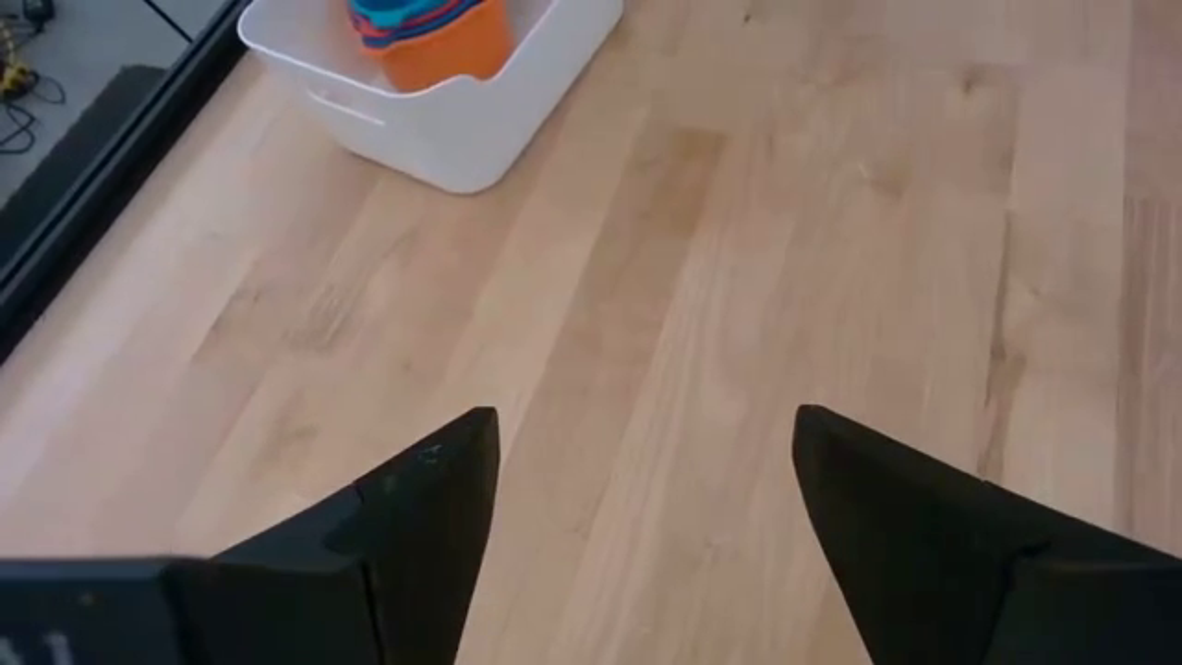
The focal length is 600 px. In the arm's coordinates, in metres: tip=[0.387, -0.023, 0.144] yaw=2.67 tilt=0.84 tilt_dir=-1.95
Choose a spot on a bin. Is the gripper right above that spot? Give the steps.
Bin: pixel (453, 128)
Going straight down, the gripper lands at: (664, 556)
Error right in the image ≈ -0.090 m
Error up in the image ≈ 0.192 m
Image right, in the arm's axes = (cos(yaw), sin(yaw)) = (cos(2.67), sin(2.67)) = (-0.891, 0.454)
Image up, in the arm's axes = (-sin(yaw), cos(yaw)) = (-0.454, -0.891)
Move = error right · image right + error up · image up = -0.090 · (-0.891, 0.454) + 0.192 · (-0.454, -0.891) = (-0.007, -0.212) m
Target = tip + move = (0.387, -0.023) + (-0.007, -0.212) = (0.380, -0.235) m
Distance to move = √((-0.007)² + (-0.212)²) = 0.212 m
Lined up (within 0.02 m)? 0.212 ≥ 0.02, so no
